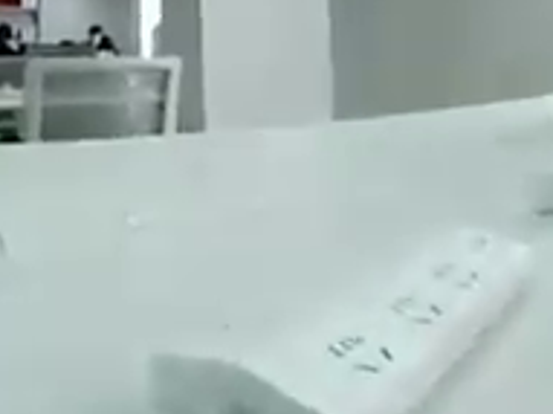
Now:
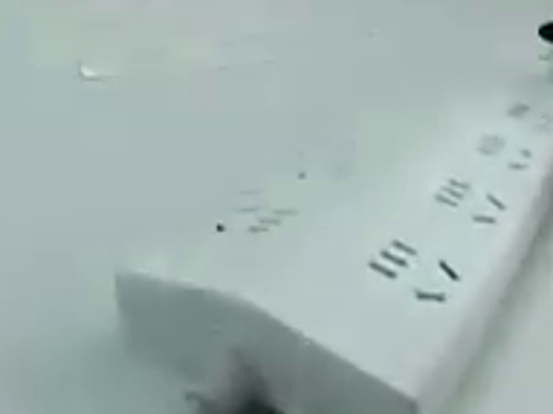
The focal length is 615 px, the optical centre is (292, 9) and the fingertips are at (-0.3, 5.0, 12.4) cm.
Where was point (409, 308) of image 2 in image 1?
[353, 375]
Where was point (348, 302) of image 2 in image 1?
[309, 368]
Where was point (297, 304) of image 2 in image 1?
[280, 370]
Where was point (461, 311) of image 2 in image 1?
[394, 381]
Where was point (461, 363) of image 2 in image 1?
out of view
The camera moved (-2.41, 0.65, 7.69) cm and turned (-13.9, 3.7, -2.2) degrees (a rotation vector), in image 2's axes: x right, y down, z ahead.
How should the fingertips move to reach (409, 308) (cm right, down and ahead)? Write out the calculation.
In image 1: (353, 375)
Lens distortion: too large to triangulate
Depth ≈ 13.4 cm
Right of the camera ≈ 2.8 cm
Down from the camera ≈ 7.2 cm
Offset = (right, down, depth) - fingertips = (2.8, 7.2, 13.4) - (-0.3, 5.0, 12.4) = (3.1, 2.2, 1.0) cm
Between the fingers? no
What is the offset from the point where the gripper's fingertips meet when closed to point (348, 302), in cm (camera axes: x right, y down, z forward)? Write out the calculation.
In image 1: (309, 368)
Lens distortion: too large to triangulate
Depth ≈ 13.2 cm
Right of the camera ≈ 1.3 cm
Down from the camera ≈ 6.9 cm
Offset = (right, down, depth) - fingertips = (1.3, 6.9, 13.2) - (-0.3, 5.0, 12.4) = (1.6, 1.9, 0.8) cm
Between the fingers? no
